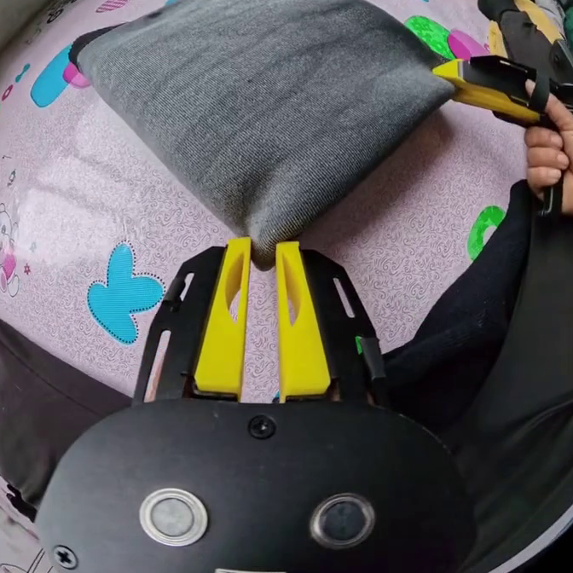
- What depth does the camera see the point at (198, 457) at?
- 4 centimetres
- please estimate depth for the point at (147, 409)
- 5 centimetres
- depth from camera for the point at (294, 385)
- 7 centimetres
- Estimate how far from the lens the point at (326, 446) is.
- 5 centimetres
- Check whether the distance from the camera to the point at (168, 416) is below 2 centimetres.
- no
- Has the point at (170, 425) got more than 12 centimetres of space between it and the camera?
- no
